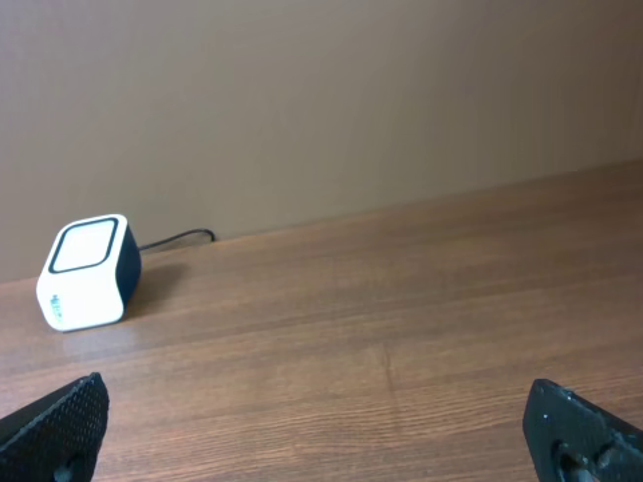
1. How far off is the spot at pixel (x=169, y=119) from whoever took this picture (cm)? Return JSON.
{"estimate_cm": 56}
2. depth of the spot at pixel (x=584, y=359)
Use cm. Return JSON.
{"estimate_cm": 33}
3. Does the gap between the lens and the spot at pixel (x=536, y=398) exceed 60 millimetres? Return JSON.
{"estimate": true}
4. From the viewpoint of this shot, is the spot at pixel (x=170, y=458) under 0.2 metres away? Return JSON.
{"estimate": false}
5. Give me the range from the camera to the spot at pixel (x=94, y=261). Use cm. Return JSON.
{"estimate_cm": 48}
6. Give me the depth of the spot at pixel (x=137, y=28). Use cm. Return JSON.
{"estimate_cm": 51}
